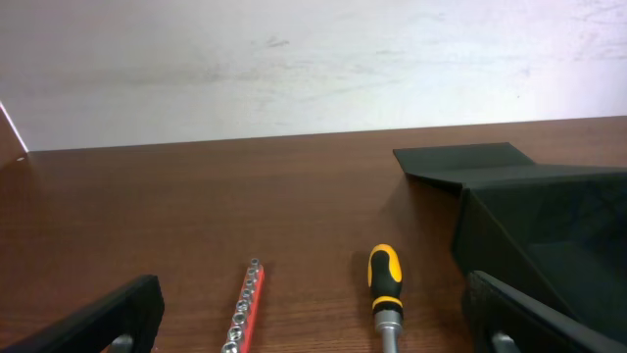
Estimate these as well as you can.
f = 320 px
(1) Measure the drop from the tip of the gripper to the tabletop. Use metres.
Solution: The fingertips are 0.170 meters off the tabletop.
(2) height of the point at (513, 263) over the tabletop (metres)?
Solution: The point at (513, 263) is 0.065 meters above the tabletop.
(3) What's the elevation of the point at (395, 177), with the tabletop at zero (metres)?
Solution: Measured up from the tabletop, the point at (395, 177) is at 0.000 meters.
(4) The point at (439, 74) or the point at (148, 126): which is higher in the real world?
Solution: Of the point at (439, 74) and the point at (148, 126), the point at (439, 74) is higher.
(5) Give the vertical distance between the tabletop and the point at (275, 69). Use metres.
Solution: The point at (275, 69) is 0.125 meters above the tabletop.
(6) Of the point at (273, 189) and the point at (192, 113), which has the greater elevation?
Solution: Of the point at (273, 189) and the point at (192, 113), the point at (192, 113) is higher.
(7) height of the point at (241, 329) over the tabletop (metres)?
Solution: Relative to the tabletop, the height of the point at (241, 329) is 0.021 meters.
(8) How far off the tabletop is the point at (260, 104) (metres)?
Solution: Relative to the tabletop, the height of the point at (260, 104) is 0.066 meters.
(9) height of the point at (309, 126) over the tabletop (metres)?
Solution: The point at (309, 126) is 0.016 meters above the tabletop.
